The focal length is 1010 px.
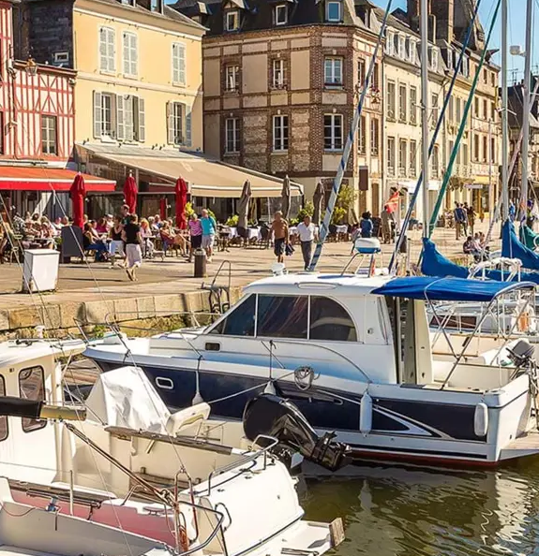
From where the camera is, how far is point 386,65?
4686cm

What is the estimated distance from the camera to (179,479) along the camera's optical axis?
818 cm

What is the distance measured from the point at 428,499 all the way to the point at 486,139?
55319 mm

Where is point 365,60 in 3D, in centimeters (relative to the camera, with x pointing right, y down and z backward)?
(416, -947, -4386)

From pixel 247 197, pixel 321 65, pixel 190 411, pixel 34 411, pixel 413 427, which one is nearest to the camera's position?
pixel 34 411

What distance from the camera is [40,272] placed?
57.5ft

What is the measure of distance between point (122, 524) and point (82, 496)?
0.45 m

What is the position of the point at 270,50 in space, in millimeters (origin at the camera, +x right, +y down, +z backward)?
(40, -9673, -42755)

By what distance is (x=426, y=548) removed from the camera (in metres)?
8.60

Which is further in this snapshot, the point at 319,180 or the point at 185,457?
the point at 319,180

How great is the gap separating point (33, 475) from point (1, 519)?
102cm

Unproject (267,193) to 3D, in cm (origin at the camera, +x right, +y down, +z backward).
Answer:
(-7, -309, -3676)

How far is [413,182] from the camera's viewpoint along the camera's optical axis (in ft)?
160

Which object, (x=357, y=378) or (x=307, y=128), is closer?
(x=357, y=378)

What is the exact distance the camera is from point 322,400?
10.9 m

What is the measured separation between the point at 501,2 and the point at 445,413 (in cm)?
1311

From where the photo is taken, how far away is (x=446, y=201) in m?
55.6

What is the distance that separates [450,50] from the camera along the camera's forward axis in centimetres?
5651

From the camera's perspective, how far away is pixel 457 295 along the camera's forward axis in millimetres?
10864

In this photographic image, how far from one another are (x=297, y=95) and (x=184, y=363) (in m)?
31.9

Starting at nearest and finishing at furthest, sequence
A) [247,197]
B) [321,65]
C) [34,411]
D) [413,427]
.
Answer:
[34,411] → [413,427] → [247,197] → [321,65]

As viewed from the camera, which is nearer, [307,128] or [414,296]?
[414,296]

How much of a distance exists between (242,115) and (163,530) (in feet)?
124
